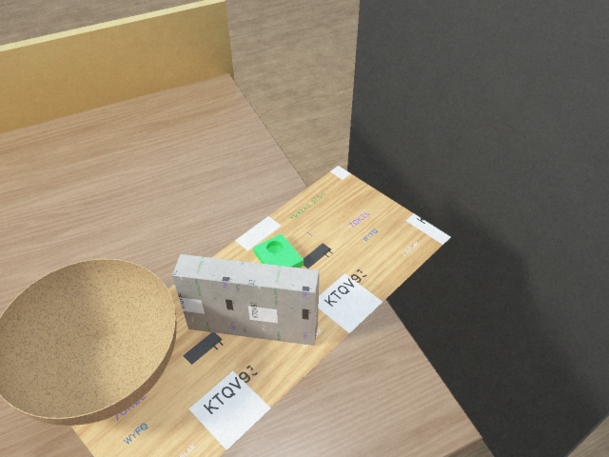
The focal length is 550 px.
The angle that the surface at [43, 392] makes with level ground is 45 degrees.
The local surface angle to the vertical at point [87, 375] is 90 degrees.
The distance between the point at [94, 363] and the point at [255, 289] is 10 inches.
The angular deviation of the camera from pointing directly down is 41 degrees.
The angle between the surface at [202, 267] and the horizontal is 0 degrees.
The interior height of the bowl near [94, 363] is 4 inches.
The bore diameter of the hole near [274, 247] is 1 inch.
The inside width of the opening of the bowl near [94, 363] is 8 inches.
